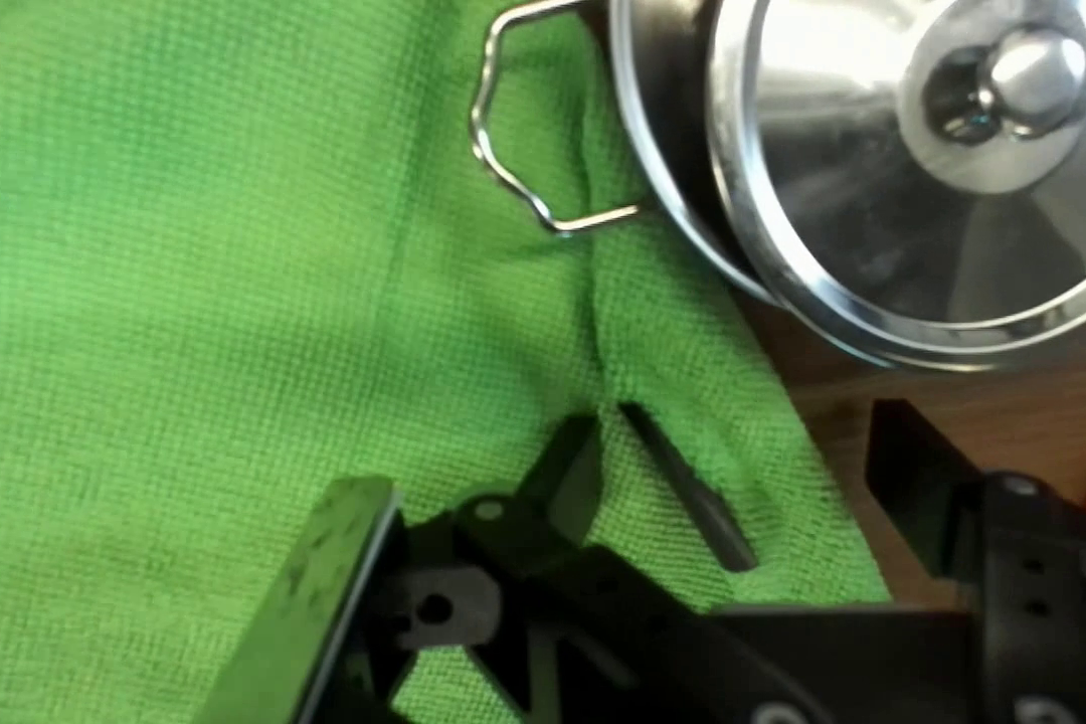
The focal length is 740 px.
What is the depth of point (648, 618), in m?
0.09
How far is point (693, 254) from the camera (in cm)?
14.4
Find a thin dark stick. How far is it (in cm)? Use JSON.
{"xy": [688, 488], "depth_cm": 15.1}
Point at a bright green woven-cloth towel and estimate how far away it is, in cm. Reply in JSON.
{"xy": [269, 302], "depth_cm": 13.5}
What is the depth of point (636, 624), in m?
0.09
